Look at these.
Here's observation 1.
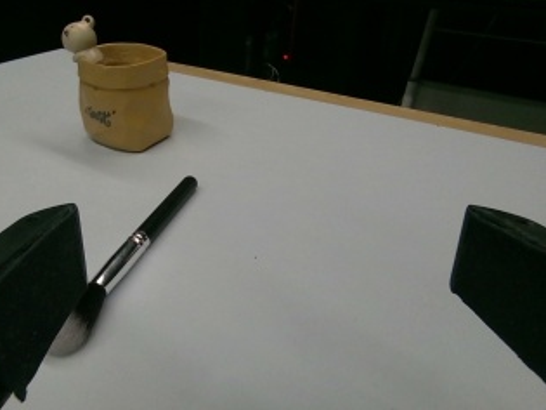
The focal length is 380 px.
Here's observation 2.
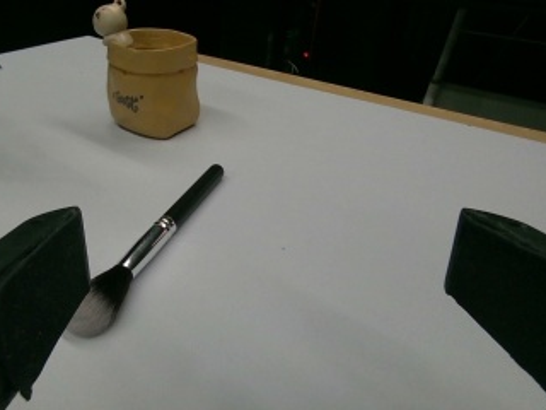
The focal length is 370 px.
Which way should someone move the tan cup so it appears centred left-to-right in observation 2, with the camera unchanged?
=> right
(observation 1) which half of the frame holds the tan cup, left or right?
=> left
